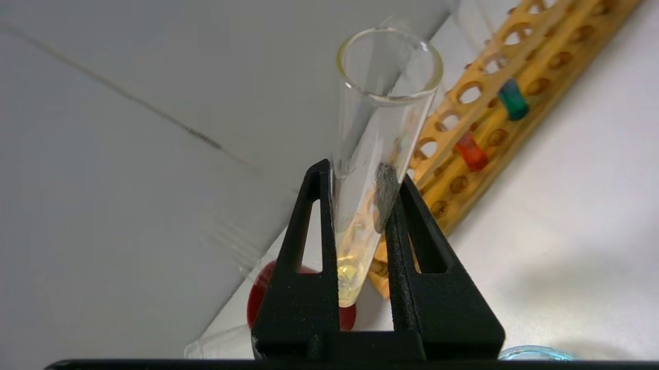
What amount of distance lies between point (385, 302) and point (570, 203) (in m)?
0.19

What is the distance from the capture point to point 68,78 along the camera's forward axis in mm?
323

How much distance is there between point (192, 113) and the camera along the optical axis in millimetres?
386

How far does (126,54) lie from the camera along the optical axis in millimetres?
334

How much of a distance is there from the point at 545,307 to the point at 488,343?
236mm

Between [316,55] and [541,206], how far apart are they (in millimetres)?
300

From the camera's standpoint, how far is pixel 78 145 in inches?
13.85

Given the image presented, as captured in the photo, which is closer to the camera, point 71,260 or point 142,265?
point 71,260

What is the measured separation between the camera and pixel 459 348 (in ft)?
0.22

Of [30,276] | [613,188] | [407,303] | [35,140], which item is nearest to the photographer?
[407,303]

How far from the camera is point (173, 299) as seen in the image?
49.3 centimetres

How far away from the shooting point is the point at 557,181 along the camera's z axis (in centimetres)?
28.2

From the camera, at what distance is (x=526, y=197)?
0.961 ft

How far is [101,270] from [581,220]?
0.52 metres

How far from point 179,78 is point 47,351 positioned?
41.0 centimetres

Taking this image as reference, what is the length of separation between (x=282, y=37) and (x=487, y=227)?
1.000 feet

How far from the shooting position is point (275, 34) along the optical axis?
0.39 metres

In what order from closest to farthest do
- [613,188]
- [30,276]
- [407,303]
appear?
[407,303] → [613,188] → [30,276]

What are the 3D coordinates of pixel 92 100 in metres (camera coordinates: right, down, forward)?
(-0.241, -0.084, 0.340)

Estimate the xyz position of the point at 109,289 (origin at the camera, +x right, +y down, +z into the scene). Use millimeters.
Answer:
(-290, 144, 441)

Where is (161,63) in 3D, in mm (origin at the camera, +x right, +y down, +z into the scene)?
(-175, -126, 351)

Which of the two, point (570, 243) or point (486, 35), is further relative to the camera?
point (486, 35)

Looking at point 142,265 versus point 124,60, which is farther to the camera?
point 142,265
